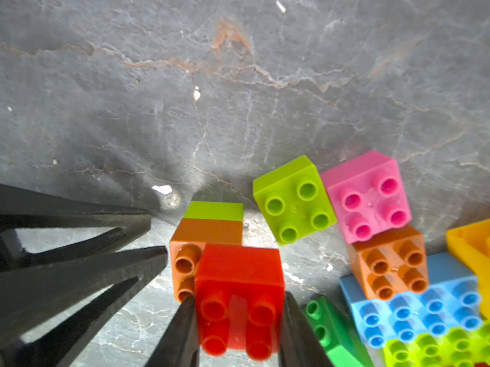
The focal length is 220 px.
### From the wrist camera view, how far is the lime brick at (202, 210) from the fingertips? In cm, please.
4.6

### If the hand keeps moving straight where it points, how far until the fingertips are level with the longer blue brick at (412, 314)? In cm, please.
1.7

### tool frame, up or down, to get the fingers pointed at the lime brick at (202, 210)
up

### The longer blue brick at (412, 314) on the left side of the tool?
no

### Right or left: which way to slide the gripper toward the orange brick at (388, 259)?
right

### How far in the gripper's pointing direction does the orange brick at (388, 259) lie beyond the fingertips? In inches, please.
0.9

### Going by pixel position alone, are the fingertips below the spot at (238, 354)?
no

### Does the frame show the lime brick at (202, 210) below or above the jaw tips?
above

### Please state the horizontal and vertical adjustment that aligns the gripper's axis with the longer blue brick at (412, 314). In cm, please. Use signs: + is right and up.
9.8, -3.0

